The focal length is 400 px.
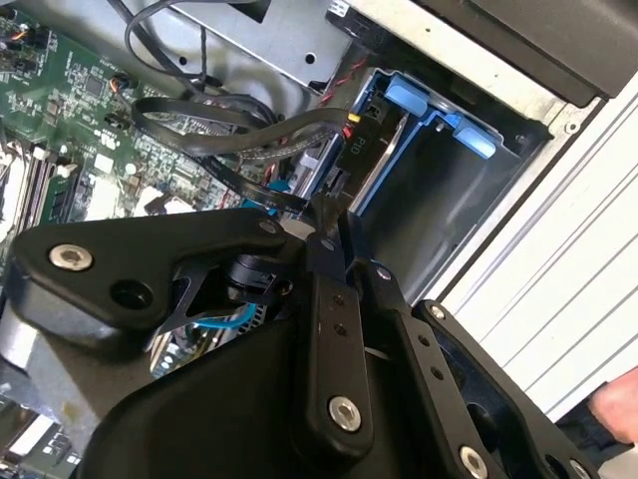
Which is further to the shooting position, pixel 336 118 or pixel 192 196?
pixel 192 196

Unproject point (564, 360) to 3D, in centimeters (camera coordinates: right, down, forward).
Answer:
(23.7, 11.8, 37.5)

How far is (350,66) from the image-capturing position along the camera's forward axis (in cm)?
19.5

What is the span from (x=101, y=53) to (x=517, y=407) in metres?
0.340

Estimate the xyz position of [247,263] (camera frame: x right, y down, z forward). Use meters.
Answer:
(-0.019, 0.007, 0.106)

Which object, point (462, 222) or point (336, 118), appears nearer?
point (336, 118)

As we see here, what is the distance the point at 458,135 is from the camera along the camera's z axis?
5.96 inches

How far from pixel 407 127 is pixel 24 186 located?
0.319m

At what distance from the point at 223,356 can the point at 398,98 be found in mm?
115

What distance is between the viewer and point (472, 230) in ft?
0.546

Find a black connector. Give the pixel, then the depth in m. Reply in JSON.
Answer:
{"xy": [358, 135], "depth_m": 0.161}

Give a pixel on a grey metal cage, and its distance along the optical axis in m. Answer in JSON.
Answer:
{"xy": [449, 200], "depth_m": 0.207}

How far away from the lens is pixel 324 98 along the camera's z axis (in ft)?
0.695

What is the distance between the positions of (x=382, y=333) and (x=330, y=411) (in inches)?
1.64

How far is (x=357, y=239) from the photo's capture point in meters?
0.146

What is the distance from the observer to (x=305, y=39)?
0.196 m

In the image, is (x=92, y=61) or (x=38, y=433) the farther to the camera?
(x=38, y=433)

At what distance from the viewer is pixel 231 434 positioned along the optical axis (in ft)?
0.202

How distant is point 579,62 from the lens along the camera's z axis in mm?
128
